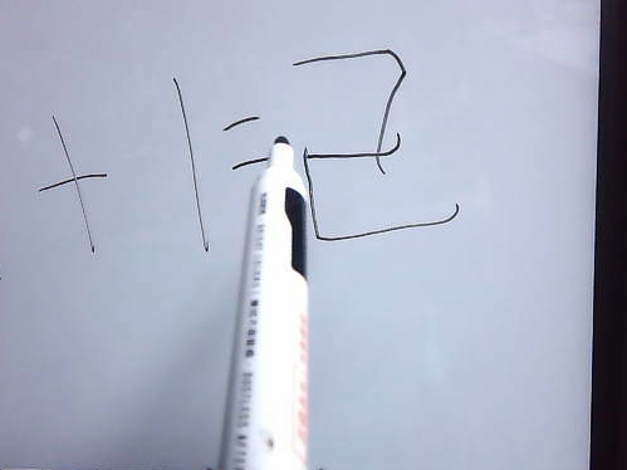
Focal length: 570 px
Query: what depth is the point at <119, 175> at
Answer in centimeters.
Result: 42.9 centimeters
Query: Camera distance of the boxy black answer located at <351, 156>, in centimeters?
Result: 39.0 centimeters
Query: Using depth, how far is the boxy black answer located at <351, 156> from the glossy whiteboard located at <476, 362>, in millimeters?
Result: 188 millimeters
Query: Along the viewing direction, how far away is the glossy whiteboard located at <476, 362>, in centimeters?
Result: 43.7 centimeters
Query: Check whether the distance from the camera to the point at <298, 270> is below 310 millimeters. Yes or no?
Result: Yes
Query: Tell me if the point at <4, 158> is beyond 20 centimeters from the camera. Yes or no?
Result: Yes
